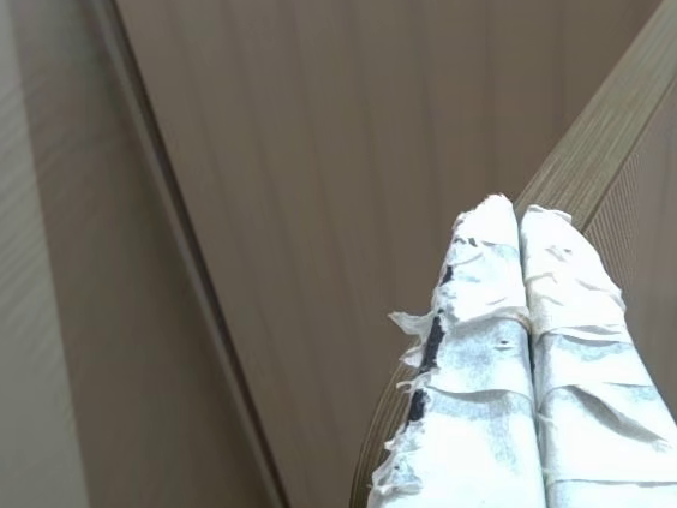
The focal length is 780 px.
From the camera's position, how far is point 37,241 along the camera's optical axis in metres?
0.571

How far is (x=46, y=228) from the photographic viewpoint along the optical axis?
0.575 m

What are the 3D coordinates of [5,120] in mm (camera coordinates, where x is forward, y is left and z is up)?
(532, 209, 84)

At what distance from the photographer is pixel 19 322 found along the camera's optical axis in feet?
1.871

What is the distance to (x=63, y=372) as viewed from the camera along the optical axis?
614 millimetres

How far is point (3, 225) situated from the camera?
21.39 inches

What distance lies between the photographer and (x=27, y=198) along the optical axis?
557 millimetres

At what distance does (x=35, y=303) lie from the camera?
0.577 metres

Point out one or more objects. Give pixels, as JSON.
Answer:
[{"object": "open door", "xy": [639, 121]}]

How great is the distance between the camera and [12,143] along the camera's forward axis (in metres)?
0.540
